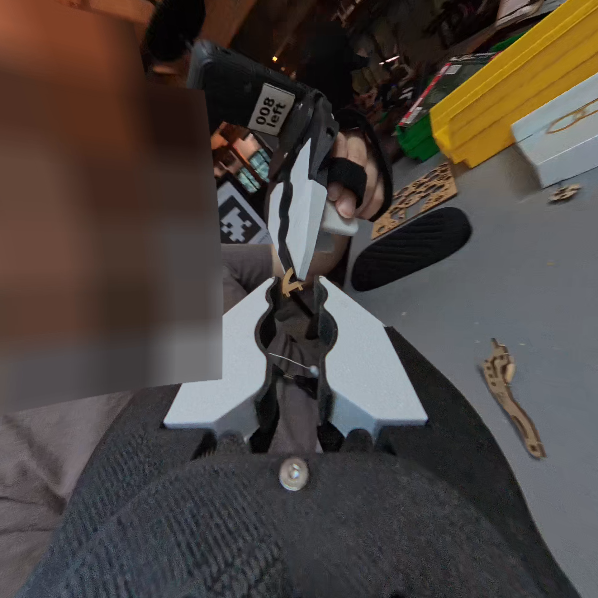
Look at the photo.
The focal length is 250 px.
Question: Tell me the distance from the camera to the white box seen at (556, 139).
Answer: roughly 35.4 cm

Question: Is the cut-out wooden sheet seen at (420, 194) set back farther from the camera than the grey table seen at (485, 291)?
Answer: yes

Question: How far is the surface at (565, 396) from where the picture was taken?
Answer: roughly 16.3 cm

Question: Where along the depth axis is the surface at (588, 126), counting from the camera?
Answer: roughly 32.8 cm

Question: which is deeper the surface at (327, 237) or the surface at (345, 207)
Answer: the surface at (327, 237)

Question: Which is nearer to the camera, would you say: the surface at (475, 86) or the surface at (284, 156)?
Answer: the surface at (284, 156)

